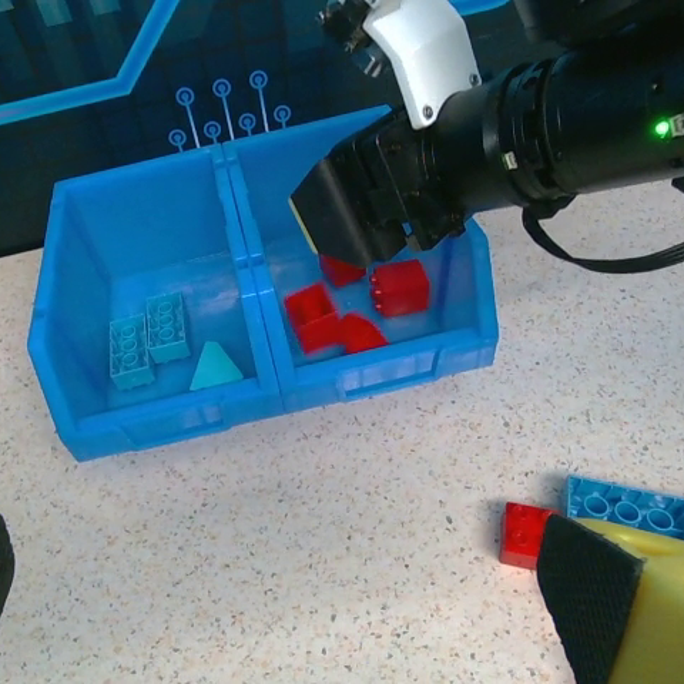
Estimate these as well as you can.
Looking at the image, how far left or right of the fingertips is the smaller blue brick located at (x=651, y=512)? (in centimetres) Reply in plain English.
The left/right gap between the gripper fingers and the smaller blue brick located at (x=651, y=512) measures 21.8 cm to the right.
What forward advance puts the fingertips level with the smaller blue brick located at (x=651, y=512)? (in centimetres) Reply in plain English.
Measured along the approach axis, the fingertips are short of the smaller blue brick located at (x=651, y=512) by 17.4 cm.
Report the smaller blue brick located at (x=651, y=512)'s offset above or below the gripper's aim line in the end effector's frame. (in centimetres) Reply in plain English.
In the end effector's frame, the vertical correction needed to align with the smaller blue brick located at (x=651, y=512) is 15.8 cm down.
